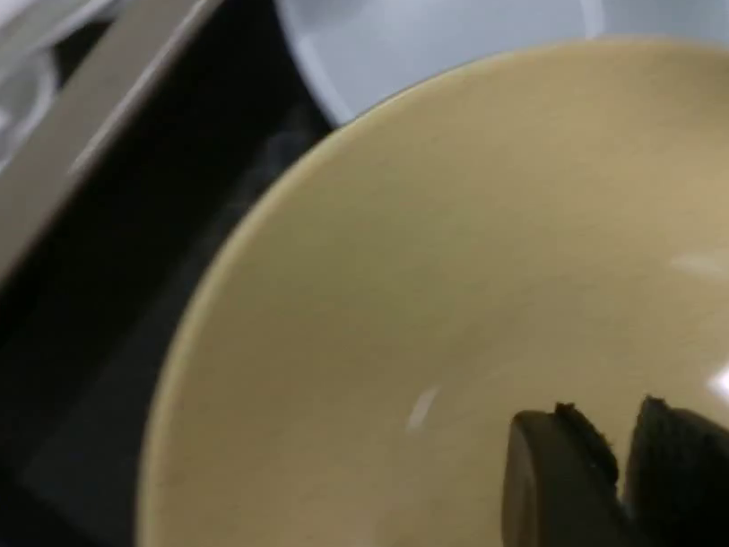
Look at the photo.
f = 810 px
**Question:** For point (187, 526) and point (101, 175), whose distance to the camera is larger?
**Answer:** Point (101, 175).

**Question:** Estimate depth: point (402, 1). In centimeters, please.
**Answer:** Approximately 26.3 cm.

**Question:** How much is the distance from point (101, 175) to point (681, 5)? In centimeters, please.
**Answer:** Approximately 19.4 cm.

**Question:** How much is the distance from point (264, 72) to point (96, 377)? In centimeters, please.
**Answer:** Approximately 11.1 cm.

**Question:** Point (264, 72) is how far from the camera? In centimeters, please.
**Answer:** Approximately 25.8 cm.

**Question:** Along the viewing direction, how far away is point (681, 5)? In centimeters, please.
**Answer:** Approximately 27.1 cm.

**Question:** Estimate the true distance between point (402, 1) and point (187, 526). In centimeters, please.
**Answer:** Approximately 17.6 cm.

